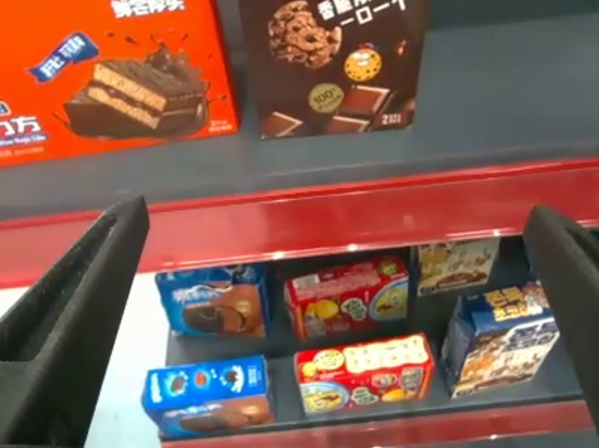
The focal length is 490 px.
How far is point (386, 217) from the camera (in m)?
0.18
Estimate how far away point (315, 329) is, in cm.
44.7
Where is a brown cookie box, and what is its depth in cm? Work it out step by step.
Position in the image: (335, 23)
Opposite edges: (250, 55), (420, 55)
Apparent span = 420 - 250 = 170 px
Physical span ≈ 5.8 cm
Distance = focal length * physical span / apparent span = 490 * 5.8 / 170 = 16.7 cm
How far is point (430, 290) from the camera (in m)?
0.47
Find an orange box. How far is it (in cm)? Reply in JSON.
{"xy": [47, 66], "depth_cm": 16.6}
